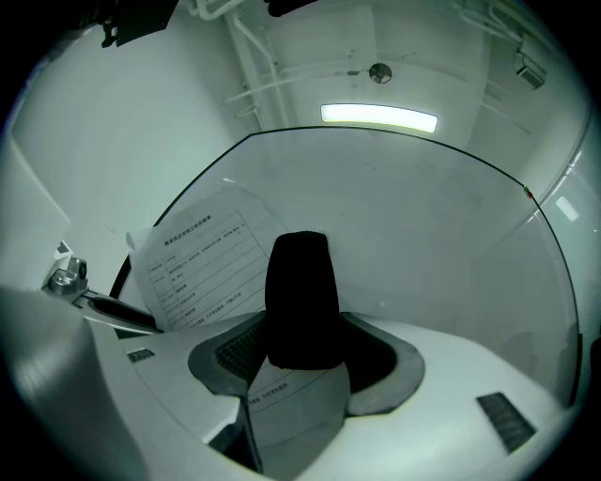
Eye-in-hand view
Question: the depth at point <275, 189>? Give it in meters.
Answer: About 0.233 m

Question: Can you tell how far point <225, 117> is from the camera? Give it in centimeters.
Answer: About 140.0 cm

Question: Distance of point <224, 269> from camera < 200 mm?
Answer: Yes

